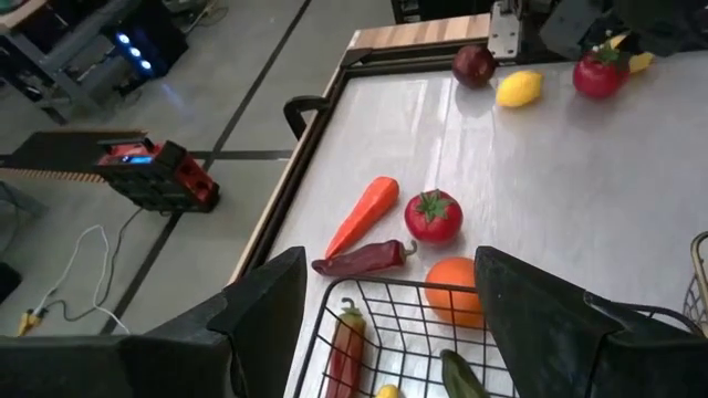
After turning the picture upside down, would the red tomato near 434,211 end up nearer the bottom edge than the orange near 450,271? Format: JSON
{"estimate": "yes"}
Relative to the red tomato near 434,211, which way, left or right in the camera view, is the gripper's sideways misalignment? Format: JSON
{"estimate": "left"}
